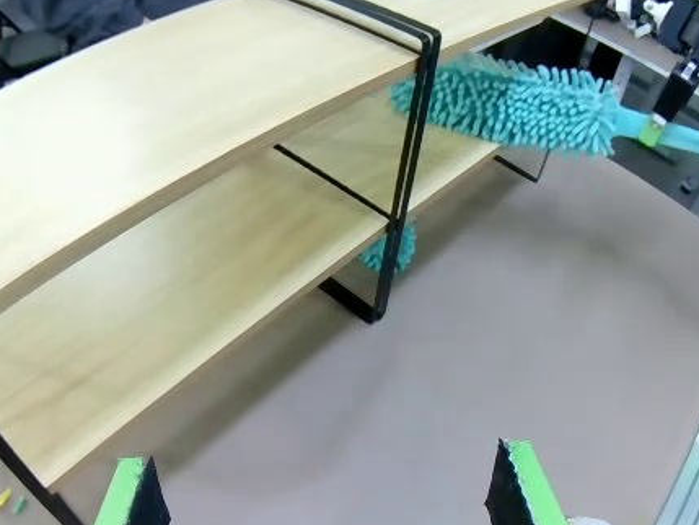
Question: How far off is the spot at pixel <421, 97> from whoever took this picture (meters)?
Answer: Depth: 0.474 m.

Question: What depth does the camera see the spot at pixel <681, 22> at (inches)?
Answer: It's roughly 21.6 in from the lens.

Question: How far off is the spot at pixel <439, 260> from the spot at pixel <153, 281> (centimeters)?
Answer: They're about 40.3 cm apart.

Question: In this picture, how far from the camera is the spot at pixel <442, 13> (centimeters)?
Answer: It's about 51.6 cm away.

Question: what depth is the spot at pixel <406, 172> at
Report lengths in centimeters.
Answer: About 53.1 cm from the camera.

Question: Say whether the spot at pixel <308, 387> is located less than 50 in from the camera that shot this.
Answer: Yes

